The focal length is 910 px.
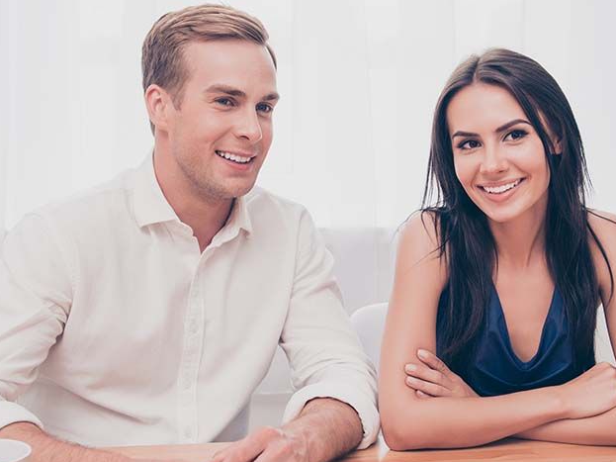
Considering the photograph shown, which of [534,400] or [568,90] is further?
[568,90]

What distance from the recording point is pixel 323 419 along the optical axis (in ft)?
3.58

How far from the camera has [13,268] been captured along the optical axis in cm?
124

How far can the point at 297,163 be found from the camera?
134cm

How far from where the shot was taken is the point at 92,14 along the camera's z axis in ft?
4.01

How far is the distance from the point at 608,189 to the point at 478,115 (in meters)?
0.25

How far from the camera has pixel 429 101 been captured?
1359 millimetres

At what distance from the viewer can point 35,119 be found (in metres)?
1.24

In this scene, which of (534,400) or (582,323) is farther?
(582,323)

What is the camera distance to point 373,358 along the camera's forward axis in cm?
150

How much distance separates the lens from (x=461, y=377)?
1334 mm

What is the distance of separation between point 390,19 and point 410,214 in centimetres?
29

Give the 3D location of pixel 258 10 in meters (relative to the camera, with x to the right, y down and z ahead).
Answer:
(-0.07, -0.31, 1.31)

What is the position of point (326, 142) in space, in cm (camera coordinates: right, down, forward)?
(3, -13, 133)

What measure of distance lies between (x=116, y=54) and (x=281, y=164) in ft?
0.89

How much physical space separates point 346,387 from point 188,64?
496 millimetres

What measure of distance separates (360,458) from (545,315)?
484mm

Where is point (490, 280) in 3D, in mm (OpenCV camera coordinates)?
(291, 79, 1426)

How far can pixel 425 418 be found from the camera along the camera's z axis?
1116 millimetres

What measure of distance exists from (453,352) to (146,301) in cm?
47

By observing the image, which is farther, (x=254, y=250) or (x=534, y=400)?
(x=254, y=250)
